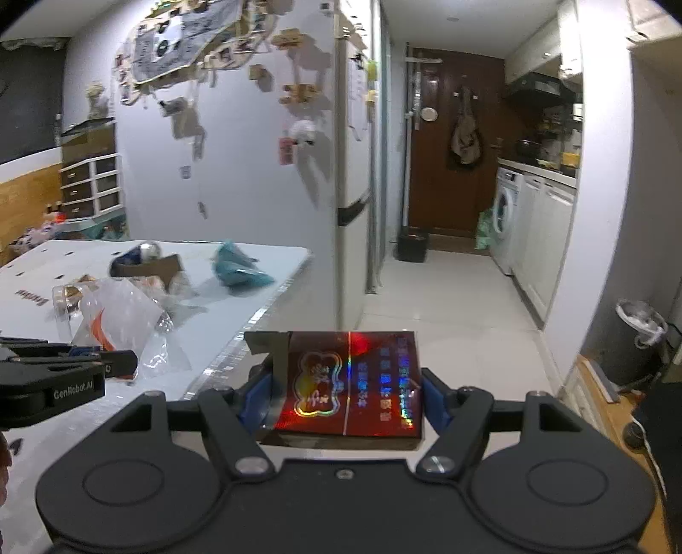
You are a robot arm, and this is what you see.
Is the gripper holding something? Yes, it is holding a shiny box between its jaws.
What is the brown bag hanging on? The bag is hanging on the dark brown door.
Under 20 cm from the camera, the red box at column 353, row 383? (Y/N) Y
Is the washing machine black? No, it's white.
